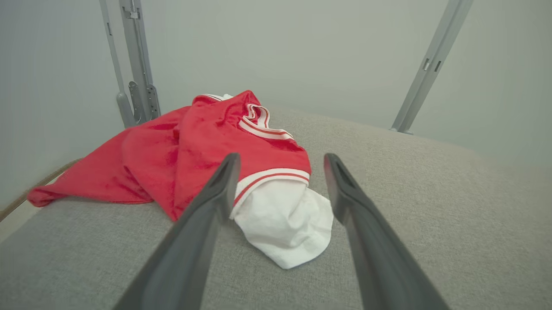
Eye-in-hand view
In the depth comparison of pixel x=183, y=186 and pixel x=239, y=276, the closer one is pixel x=239, y=276.
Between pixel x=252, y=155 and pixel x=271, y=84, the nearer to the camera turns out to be pixel x=252, y=155.
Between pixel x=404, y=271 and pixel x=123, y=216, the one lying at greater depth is pixel x=123, y=216.
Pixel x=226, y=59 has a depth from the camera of 69.3cm.
